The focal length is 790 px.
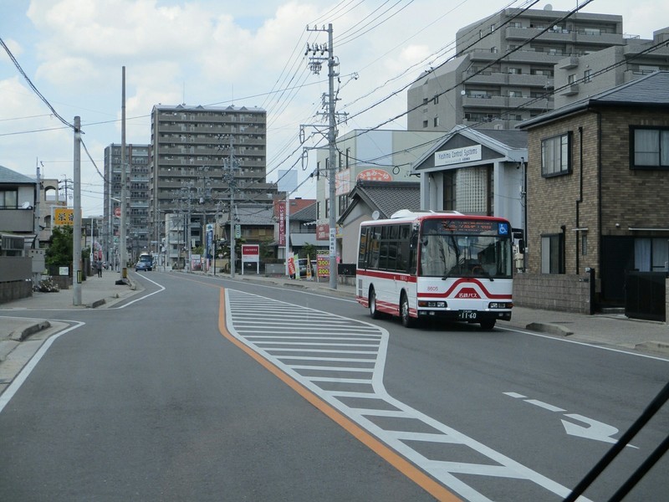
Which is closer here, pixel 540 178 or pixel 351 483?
pixel 351 483

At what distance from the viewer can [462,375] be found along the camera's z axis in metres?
12.0

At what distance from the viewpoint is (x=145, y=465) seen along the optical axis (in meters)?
6.66

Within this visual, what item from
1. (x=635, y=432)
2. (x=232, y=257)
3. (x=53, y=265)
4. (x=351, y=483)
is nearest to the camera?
(x=635, y=432)

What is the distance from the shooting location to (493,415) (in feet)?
29.0

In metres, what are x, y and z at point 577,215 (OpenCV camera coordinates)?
(8.33, -1.22, 27.14)

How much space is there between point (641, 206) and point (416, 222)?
9674 mm

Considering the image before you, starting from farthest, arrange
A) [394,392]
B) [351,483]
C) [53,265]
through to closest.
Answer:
[53,265]
[394,392]
[351,483]

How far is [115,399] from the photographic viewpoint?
9.84m

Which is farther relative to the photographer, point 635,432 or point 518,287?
point 518,287

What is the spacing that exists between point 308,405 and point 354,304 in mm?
23451

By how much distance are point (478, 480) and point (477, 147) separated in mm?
32570

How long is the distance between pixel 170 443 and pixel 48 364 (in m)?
6.61

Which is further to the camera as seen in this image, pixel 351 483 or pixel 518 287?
pixel 518 287

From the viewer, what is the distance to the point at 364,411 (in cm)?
904

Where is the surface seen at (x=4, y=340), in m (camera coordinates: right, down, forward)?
(-6.85, 1.85, 16.44)

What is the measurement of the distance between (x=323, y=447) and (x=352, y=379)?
422cm

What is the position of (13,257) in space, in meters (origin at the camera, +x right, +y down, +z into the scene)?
(-13.16, 0.26, 32.47)

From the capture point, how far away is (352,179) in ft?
221

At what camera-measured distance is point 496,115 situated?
73375 mm

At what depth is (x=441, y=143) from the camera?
40.4 metres

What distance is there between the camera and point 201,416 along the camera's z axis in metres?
8.74

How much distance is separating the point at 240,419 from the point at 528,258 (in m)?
24.4
